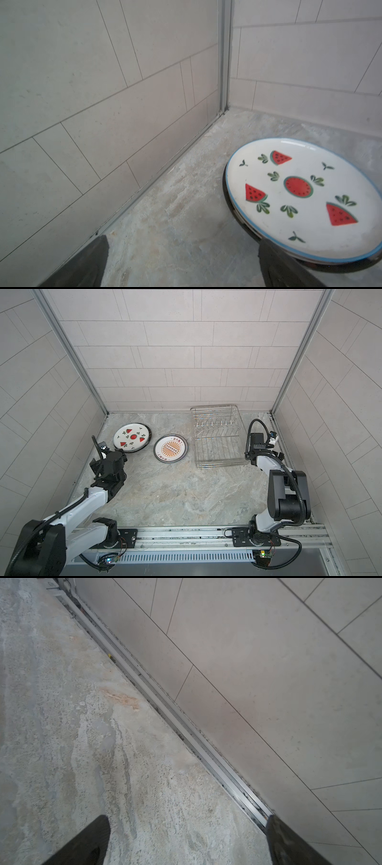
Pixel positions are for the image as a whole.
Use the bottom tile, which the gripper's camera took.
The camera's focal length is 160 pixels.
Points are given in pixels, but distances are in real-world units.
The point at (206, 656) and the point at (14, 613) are twenty-seven centimetres apart.
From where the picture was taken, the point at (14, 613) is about twenty-two centimetres away.
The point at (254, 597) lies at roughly seventeen centimetres from the camera.
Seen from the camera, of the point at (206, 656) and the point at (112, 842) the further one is the point at (206, 656).
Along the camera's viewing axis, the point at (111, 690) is twenty-two centimetres out.
